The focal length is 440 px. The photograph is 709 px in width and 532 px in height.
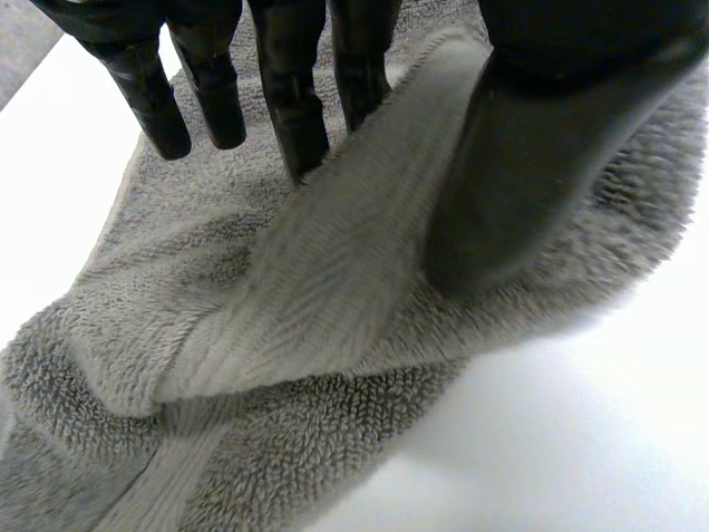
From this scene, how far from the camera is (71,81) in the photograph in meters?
0.47

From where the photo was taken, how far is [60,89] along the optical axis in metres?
0.47

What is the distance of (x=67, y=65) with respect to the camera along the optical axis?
498 mm

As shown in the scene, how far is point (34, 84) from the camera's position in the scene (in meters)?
0.51

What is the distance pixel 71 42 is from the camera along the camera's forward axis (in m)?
0.53
